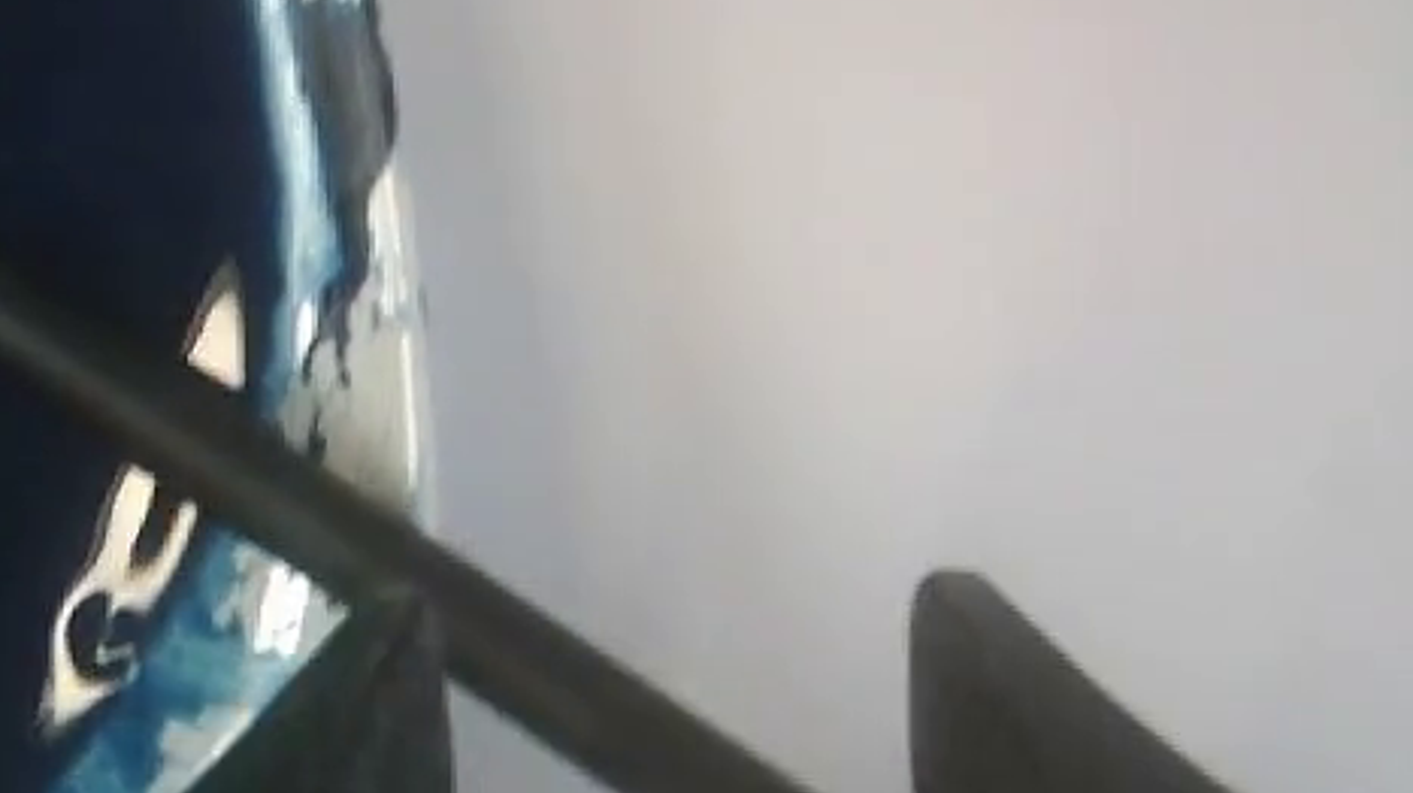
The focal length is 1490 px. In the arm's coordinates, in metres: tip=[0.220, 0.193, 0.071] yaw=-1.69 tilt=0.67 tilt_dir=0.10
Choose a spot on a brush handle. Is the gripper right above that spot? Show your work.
Brush handle: at (167, 416)
Spot straight below the gripper: (738, 729)
Offset right in the image: about -0.069 m
Offset up in the image: about 0.036 m
Image right, in the arm's axes = (cos(yaw), sin(yaw)) = (cos(-1.69), sin(-1.69)) = (-0.119, -0.993)
Image up, in the arm's axes = (-sin(yaw), cos(yaw)) = (0.993, -0.119)
Move = offset right * image right + offset up * image up = -0.069 * (-0.119, -0.993) + 0.036 * (0.993, -0.119) = (0.044, 0.064) m
New position = tip + move = (0.220, 0.193) + (0.044, 0.064) = (0.264, 0.257) m
Distance to move = sqrt(0.044^2 + 0.064^2) = 0.078 m
Lined up (within 0.02 m)? 0.078 >= 0.02, so no
